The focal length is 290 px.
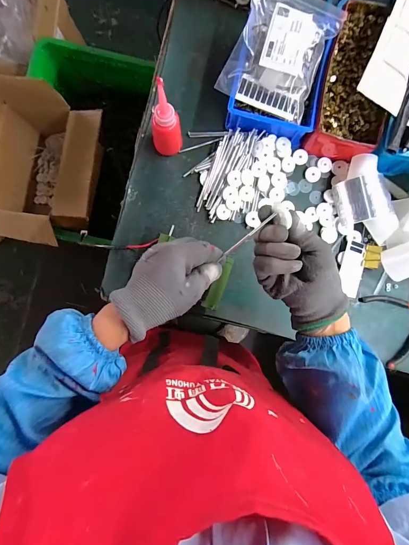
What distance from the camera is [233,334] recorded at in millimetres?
1227

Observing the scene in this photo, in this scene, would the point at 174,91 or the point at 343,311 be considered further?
the point at 174,91

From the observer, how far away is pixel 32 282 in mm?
1290

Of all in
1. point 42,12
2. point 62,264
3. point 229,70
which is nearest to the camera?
point 229,70

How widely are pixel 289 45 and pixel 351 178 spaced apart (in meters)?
0.232

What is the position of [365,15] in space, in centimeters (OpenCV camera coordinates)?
(27.5, -43.9, 49.5)

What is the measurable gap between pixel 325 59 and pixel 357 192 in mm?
226

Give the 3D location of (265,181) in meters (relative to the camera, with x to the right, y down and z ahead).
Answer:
(0.111, -0.163, 0.529)

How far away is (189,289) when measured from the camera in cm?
29.8

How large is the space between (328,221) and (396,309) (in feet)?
0.663

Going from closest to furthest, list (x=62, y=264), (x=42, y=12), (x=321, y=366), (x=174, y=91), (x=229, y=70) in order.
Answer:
1. (x=321, y=366)
2. (x=229, y=70)
3. (x=174, y=91)
4. (x=42, y=12)
5. (x=62, y=264)

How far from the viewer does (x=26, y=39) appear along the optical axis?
3.379ft

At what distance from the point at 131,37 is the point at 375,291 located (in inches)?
62.27

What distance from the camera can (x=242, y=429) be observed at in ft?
0.651

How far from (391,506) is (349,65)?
632 mm

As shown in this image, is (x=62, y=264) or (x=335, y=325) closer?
(x=335, y=325)

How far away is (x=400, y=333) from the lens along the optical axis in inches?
20.91

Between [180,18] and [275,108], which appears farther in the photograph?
[180,18]

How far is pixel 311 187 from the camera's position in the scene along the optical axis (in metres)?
0.538

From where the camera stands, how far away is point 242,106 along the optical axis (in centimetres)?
49.1

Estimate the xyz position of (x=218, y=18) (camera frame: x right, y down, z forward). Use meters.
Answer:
(0.026, -0.471, 0.541)

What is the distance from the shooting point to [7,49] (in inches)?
40.20

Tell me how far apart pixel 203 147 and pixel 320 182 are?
0.223m
